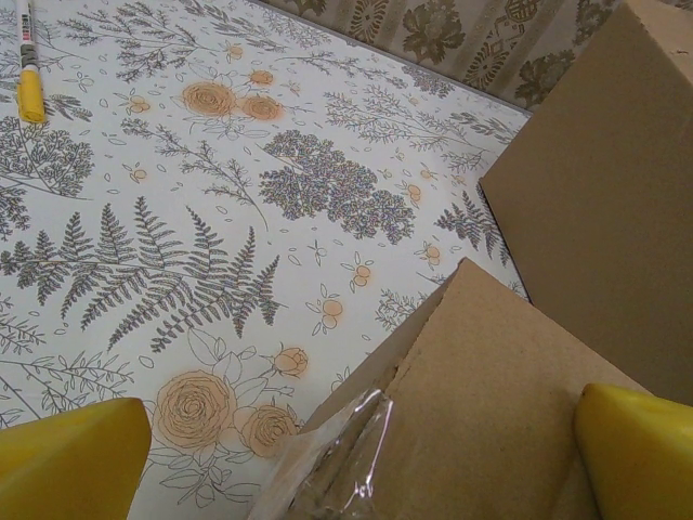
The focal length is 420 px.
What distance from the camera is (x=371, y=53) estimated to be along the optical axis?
16.13 inches

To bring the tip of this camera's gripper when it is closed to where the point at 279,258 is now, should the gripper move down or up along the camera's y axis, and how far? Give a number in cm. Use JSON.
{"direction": "up", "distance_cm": 3.6}

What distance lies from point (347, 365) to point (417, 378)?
161 millimetres

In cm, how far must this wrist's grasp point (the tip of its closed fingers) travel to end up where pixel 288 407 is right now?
14.1

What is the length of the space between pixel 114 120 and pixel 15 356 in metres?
0.17

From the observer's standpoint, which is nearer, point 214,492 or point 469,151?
point 214,492

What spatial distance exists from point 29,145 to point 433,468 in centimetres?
30.0

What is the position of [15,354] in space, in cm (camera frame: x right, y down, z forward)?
(-16.1, 4.5, 20.1)

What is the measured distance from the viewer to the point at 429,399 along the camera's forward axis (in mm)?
87

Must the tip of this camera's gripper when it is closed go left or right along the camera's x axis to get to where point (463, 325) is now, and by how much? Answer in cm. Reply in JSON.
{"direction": "right", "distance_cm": 2.5}

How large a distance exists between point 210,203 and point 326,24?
288 millimetres

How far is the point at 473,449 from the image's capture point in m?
0.09

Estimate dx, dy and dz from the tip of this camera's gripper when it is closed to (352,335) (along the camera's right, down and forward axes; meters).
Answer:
(0.000, 0.011, 0.161)

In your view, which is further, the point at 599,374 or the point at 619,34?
the point at 619,34

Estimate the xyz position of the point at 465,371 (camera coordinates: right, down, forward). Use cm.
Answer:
(2.5, 2.4, 9.3)

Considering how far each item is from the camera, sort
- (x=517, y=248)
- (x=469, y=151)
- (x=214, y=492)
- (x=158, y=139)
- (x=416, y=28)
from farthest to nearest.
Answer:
(x=416, y=28)
(x=469, y=151)
(x=517, y=248)
(x=158, y=139)
(x=214, y=492)

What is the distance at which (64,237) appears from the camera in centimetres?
23.5

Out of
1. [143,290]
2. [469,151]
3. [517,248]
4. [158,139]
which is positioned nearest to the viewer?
[143,290]

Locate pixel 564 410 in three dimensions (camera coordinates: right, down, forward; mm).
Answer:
(49, 34, 96)

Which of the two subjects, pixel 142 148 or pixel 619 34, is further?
pixel 142 148

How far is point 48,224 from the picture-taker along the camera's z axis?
23.6cm

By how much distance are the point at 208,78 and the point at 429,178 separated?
0.19m

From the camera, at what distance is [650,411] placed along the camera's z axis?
7.7cm

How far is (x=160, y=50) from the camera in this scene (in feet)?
1.09

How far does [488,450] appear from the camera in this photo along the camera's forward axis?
0.09 m

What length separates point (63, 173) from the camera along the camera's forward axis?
0.835 ft
